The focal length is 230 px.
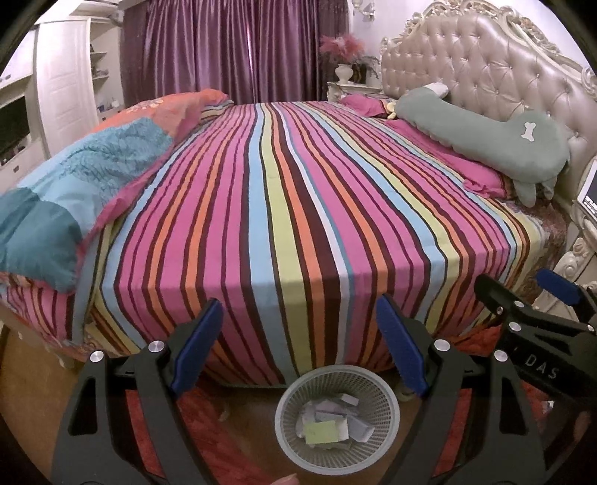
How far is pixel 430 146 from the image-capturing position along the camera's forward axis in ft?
2.276

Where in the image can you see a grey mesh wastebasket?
[338, 377]

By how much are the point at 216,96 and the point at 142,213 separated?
3.914 ft

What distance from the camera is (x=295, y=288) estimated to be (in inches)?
11.75

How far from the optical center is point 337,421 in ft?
1.363

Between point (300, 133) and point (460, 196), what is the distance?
553 mm

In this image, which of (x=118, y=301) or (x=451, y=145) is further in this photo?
(x=451, y=145)

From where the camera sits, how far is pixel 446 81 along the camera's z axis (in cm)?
80.7

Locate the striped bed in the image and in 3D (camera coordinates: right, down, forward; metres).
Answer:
[284,194], at (-0.028, -0.093, 0.432)

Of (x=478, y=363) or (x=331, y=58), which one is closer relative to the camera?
(x=478, y=363)

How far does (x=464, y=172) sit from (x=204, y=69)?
292.9 cm

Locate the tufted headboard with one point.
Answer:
(485, 63)

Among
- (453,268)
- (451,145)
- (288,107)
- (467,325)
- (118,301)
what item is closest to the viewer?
(118,301)

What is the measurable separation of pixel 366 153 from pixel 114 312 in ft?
2.328

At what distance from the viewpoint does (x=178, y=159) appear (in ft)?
1.974

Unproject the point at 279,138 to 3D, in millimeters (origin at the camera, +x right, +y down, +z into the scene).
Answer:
(-64, -342, 694)

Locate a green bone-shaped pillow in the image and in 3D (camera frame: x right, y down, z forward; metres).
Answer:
[481,131], at (0.575, -0.351, 0.483)

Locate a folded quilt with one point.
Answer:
[86, 179]

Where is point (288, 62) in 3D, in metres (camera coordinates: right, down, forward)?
(-0.116, -2.138, 2.096)

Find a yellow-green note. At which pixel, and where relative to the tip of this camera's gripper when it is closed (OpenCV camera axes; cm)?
(320, 432), offset (4.7, 38.0, 24.6)

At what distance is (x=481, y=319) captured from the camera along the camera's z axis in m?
0.456

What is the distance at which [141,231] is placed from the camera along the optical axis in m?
0.351

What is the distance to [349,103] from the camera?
4.293 ft
